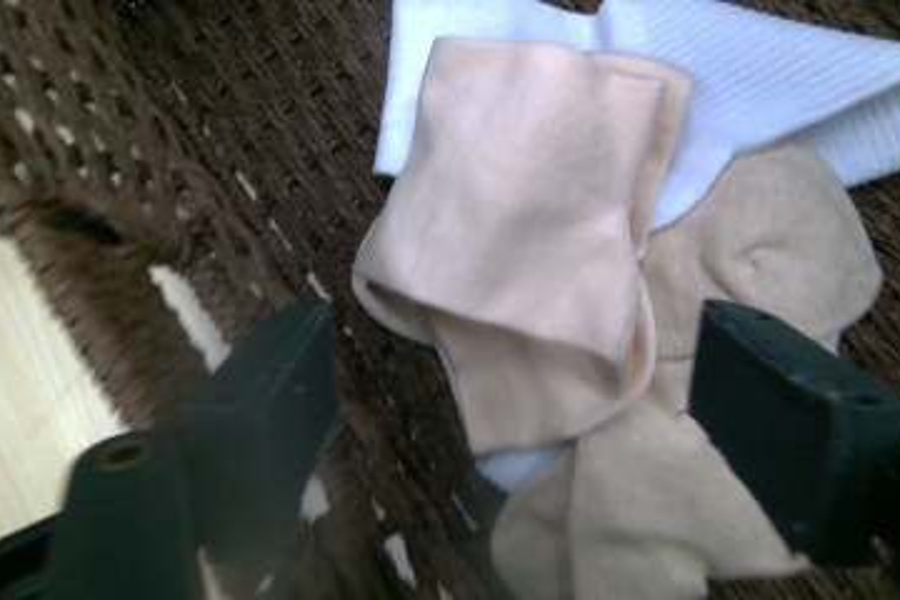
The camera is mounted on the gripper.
Would the part of the white cloth at (848, 93) survive a crop that discards the left half of the image?
Answer: Yes
For someone facing the lens head-on, which arm, left or right, would have to reach across their body to touch the white cloth at (848, 93)?
Answer: Right
